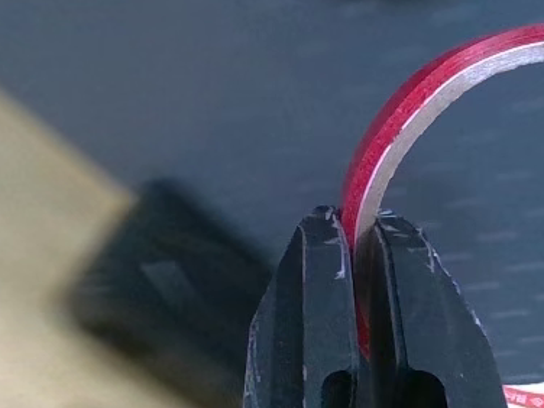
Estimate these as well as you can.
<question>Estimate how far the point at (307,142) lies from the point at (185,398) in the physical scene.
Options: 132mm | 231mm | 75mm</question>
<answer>132mm</answer>
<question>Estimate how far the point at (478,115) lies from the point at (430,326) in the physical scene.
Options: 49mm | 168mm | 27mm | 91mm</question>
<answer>168mm</answer>
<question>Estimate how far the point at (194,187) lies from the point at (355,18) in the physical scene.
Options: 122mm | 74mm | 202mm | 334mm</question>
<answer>122mm</answer>
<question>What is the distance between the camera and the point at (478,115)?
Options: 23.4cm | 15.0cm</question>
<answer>23.4cm</answer>
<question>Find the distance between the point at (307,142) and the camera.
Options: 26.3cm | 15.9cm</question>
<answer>26.3cm</answer>
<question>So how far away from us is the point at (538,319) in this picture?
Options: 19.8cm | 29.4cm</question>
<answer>29.4cm</answer>
